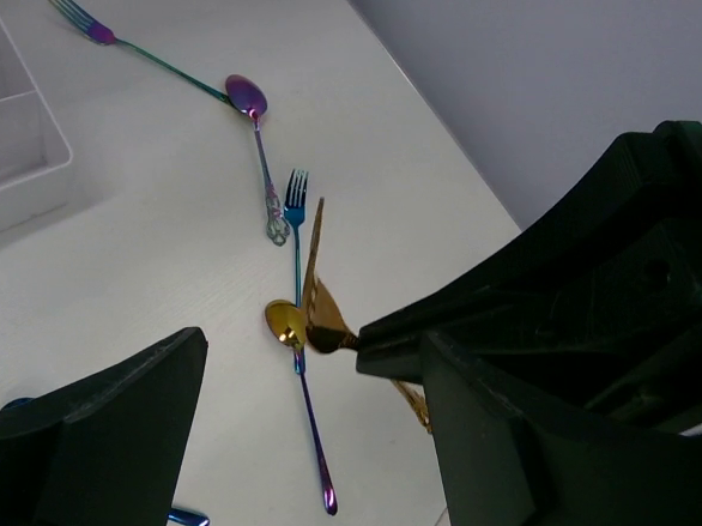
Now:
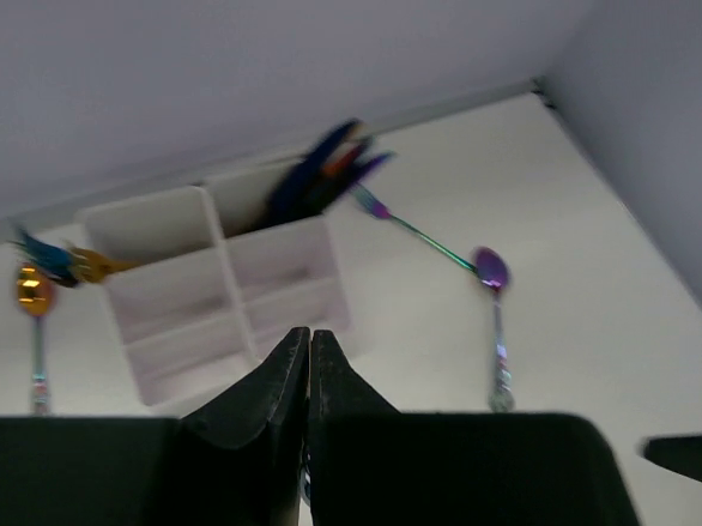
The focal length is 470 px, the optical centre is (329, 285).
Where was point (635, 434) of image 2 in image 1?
[401, 241]
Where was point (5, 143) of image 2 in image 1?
out of view
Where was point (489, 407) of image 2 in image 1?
[267, 238]
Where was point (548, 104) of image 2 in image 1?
out of view
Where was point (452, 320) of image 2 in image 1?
[210, 154]
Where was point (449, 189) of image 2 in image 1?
[188, 10]
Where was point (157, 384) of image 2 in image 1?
out of view
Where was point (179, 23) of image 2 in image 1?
out of view
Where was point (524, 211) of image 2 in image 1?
[276, 35]
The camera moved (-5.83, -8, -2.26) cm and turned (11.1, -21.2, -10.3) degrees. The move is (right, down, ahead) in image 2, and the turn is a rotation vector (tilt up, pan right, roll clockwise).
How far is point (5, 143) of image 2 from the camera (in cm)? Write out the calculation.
Same point in image 1: out of view, so can't triangulate
Depth ≈ 40.1 cm
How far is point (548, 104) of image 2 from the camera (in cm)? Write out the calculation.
Same point in image 1: out of view, so can't triangulate
Depth ≈ 72.6 cm
